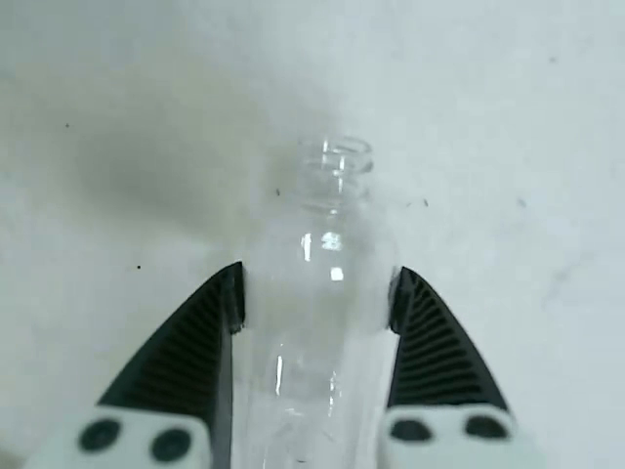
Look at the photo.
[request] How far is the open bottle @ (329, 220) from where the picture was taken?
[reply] It's 13.1 centimeters away.
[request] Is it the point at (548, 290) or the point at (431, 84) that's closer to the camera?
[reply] Closer: the point at (431, 84)
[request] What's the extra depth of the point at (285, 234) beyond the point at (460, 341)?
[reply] Estimated 3.4 centimeters.
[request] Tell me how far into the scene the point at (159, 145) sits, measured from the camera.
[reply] About 12.8 centimeters from the camera.
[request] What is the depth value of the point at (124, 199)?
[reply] Its depth is about 13.7 centimeters.
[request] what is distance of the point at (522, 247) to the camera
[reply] Its depth is about 13.3 centimeters.
